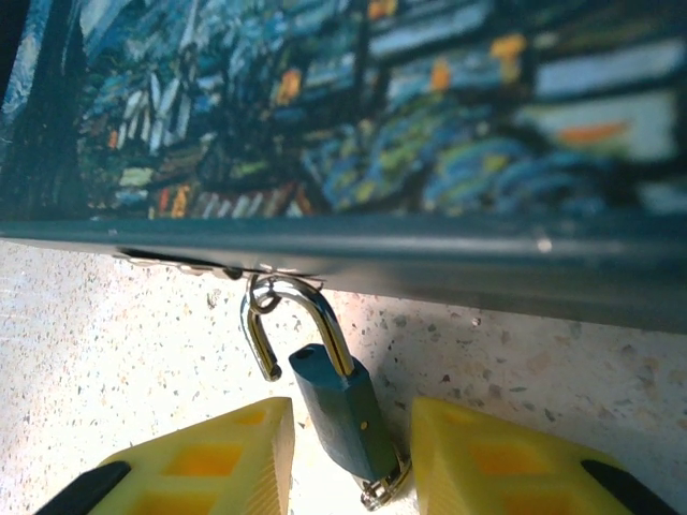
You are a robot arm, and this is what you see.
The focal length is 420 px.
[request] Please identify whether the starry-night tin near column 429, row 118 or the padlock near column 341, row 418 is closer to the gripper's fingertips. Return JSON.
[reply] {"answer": "padlock"}
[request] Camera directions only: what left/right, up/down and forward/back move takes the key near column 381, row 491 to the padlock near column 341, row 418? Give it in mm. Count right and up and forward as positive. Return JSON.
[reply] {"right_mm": -10, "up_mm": 25, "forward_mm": -18}
